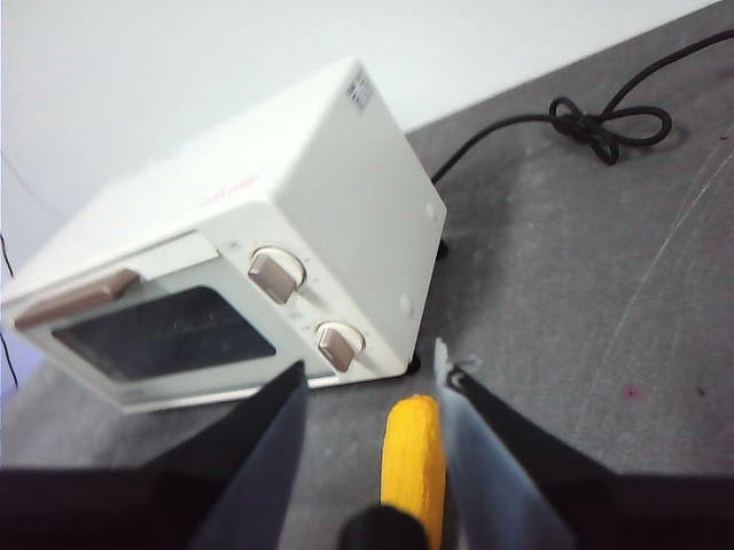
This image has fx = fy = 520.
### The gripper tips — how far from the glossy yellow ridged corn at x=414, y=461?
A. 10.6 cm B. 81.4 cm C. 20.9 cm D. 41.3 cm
C

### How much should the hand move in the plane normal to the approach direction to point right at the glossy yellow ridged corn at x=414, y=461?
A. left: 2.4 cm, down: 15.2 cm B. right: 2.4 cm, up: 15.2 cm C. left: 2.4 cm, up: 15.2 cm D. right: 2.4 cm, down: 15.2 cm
D

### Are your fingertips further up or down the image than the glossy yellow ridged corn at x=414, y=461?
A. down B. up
B

